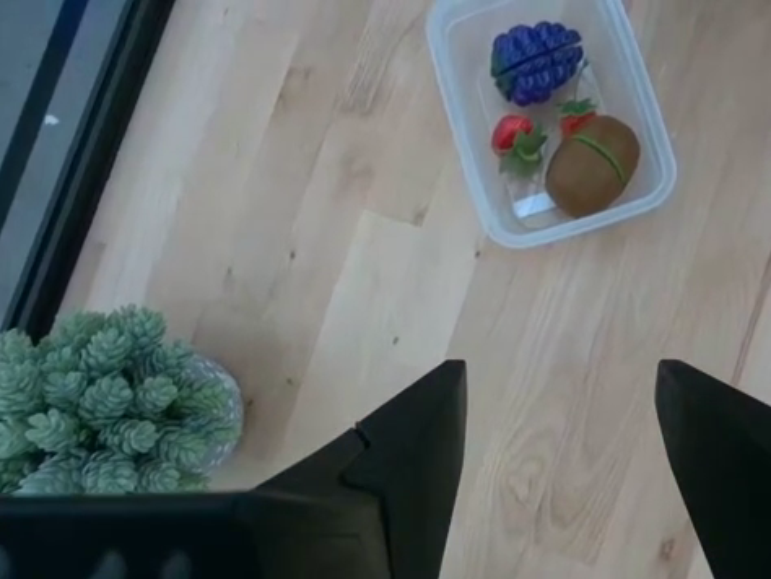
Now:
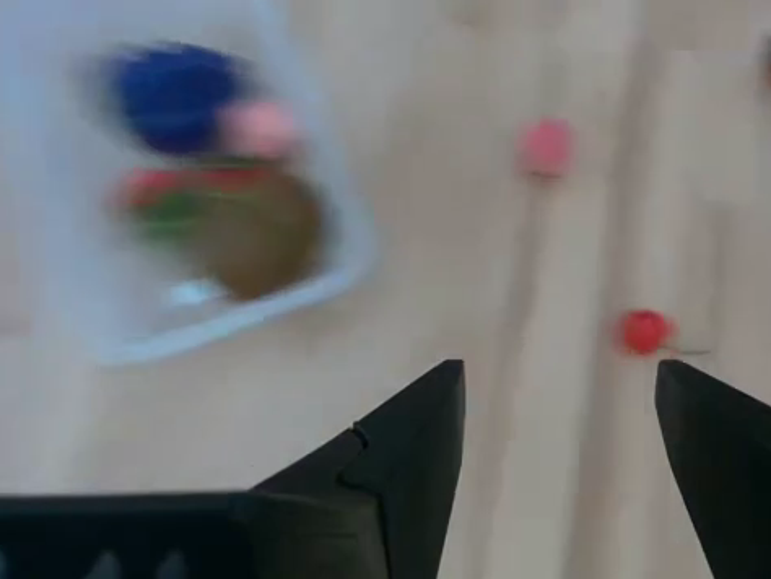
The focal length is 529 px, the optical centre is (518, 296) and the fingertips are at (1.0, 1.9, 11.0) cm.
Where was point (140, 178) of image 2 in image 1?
[511, 122]
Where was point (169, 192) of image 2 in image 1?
[528, 133]
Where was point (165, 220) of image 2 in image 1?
[526, 153]
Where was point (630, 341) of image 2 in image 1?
out of view
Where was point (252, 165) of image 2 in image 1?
[583, 113]
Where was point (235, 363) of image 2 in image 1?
[561, 262]
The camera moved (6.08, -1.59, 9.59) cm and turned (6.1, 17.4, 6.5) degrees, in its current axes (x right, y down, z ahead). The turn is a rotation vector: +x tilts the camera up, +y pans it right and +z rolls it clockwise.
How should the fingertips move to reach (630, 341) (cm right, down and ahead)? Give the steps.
Same point in image 1: out of view, so can't triangulate
Depth ≈ 29.3 cm
Right of the camera = (x - centre x) · depth / focal length = (630 - 518) · 29.3 / 529 = 6.2 cm
Down from the camera = (y - centre y) · depth / focal length = (341 - 296) · 29.3 / 529 = 2.5 cm
From the fingertips = (right, down, depth) - fingertips = (6.2, 2.5, 29.3) - (1.0, 1.9, 11.0) = (5.2, 0.6, 18.3) cm
Between the fingers? no
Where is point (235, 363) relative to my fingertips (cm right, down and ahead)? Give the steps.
Same point in image 1: (561, 262)
Lens distortion: small
Without the rotation = (561, 262) rotated by (-6.1, -17.4, -6.5) degrees = (398, 323)
Parallax in x = 398 - 235 = 163 px
Pixels from centre = 398 - 518 = -120 px
Depth = (focal length · move right - pixels from centre · move ahead) / parallax = (529 · 6.08 - (-120) · 9.59) / 163 = (3216.32 - (-1150.8)) / 163 = 4367.12 / 163 = 26.8 cm
Right of the camera ≈ -14.5 cm
Down from the camera ≈ 3.5 cm
From the fingertips = (right, down, depth) - fingertips = (-14.5, 3.5, 26.8) - (1.0, 1.9, 11.0) = (-15.5, 1.6, 15.8) cm
Between the fingers? no
